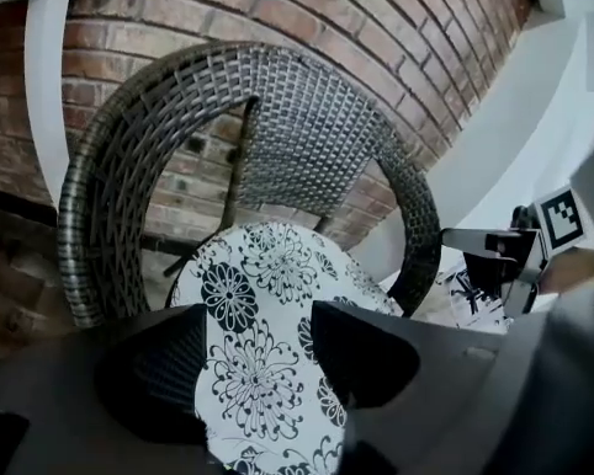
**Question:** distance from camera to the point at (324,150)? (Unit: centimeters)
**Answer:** That's 32.1 cm.

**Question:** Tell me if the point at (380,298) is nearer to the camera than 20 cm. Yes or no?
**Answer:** no

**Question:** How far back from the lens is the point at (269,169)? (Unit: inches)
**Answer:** About 11.4 in.

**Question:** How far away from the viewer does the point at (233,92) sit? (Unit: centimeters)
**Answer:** It's 16.4 cm away.

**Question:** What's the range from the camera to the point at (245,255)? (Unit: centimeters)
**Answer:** Looks like 27.9 cm.

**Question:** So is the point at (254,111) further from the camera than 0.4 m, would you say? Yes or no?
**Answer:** no

